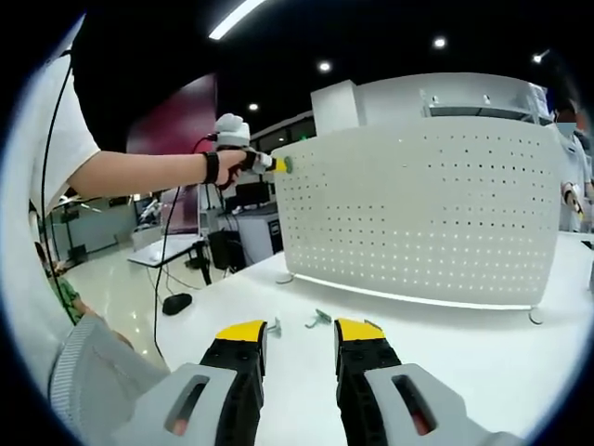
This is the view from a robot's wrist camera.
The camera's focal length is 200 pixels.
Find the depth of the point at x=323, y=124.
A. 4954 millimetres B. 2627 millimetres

B.

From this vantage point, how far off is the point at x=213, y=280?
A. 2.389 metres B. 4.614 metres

A.

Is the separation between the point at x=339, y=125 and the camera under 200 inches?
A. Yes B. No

A.

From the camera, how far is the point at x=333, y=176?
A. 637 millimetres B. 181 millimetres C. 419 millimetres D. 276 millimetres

C.

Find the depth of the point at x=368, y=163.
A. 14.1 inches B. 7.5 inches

A.

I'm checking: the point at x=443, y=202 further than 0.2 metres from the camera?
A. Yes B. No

A.

